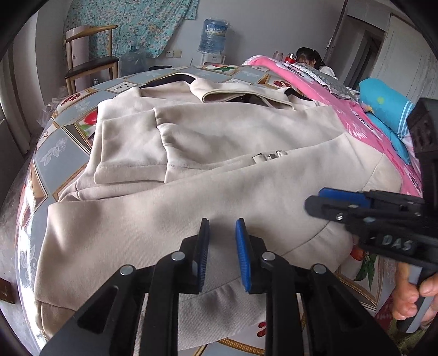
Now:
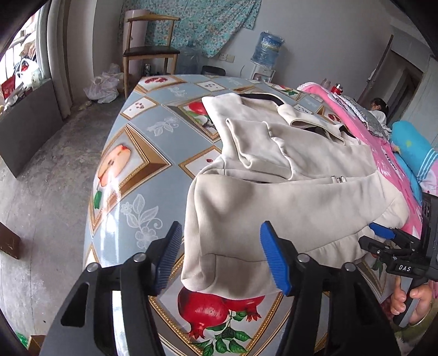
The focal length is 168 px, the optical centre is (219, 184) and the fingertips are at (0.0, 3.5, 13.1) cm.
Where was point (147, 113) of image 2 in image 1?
[47, 141]
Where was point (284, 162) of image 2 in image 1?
[158, 157]
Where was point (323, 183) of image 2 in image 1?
[228, 169]
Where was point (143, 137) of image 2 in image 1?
[36, 171]
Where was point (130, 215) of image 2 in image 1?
[22, 255]
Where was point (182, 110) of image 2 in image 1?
[76, 126]
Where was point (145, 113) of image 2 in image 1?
[46, 141]
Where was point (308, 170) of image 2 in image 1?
[212, 157]
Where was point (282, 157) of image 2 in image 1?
[159, 151]
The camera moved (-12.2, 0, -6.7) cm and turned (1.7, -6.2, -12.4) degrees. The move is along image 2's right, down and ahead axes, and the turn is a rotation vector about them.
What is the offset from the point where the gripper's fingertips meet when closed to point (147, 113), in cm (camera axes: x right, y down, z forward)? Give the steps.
In image 1: (47, 141)
Lens distortion: too large to triangulate
Depth by eye ≈ 26.1 cm
Right of the camera ≈ -12.7 cm
Down from the camera ≈ -12.7 cm
From the fingertips = (right, down, depth) − fingertips = (-12.7, -12.7, 26.1) − (0.0, 3.5, 13.1) = (-12.7, -16.2, 13.0) cm
Would closing now pinch that exact spot? no
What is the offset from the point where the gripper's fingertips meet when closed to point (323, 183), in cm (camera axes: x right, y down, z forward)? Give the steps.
In image 1: (228, 169)
Lens distortion: too large to triangulate
Depth by eye ≈ 21.0 cm
Right of the camera ≈ 15.0 cm
Down from the camera ≈ -0.2 cm
From the fingertips = (right, down, depth) − fingertips = (15.0, -0.2, 21.0) − (0.0, 3.5, 13.1) = (15.0, -3.7, 7.9) cm
Would closing now pinch that exact spot? no
